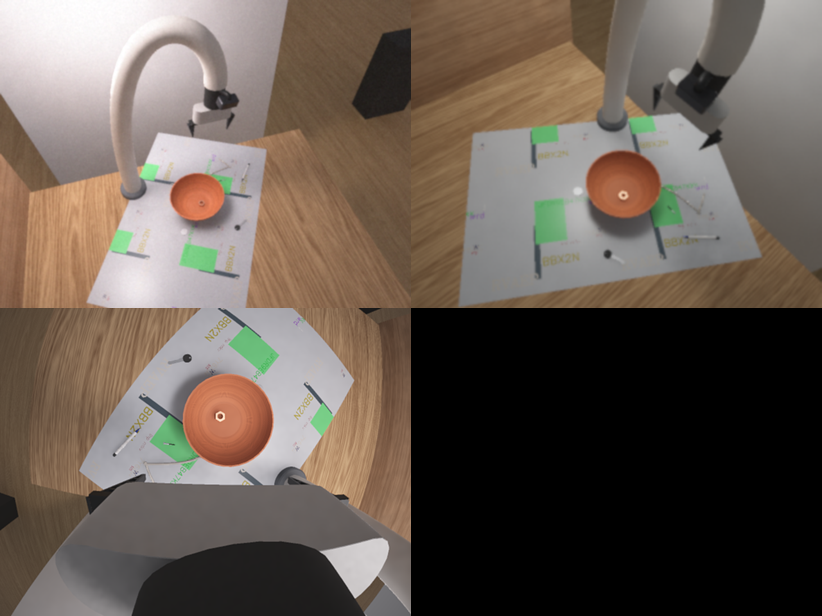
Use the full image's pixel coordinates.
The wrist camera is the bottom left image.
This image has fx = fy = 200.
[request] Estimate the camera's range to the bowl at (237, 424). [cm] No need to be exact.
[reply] Around 41 centimeters
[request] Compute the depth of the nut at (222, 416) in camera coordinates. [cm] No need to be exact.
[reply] Around 40 centimeters
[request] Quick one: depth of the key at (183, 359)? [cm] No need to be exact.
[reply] Around 37 centimeters
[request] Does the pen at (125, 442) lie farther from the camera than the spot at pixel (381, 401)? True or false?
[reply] False
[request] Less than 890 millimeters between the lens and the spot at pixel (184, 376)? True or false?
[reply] True
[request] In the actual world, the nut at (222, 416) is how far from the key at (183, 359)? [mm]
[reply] Around 150 millimeters
